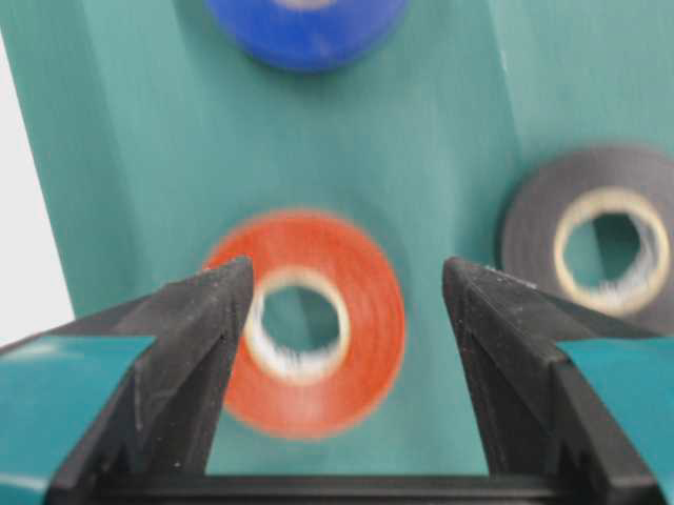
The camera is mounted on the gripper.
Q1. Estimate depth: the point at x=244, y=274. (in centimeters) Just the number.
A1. 15.5

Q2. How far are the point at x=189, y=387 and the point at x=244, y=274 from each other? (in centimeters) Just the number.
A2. 3.1

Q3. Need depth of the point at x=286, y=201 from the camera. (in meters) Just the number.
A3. 0.241

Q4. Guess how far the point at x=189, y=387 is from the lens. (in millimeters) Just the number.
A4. 136

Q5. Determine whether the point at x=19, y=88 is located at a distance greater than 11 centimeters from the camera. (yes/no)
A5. yes

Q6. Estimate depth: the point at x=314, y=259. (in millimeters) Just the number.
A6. 225

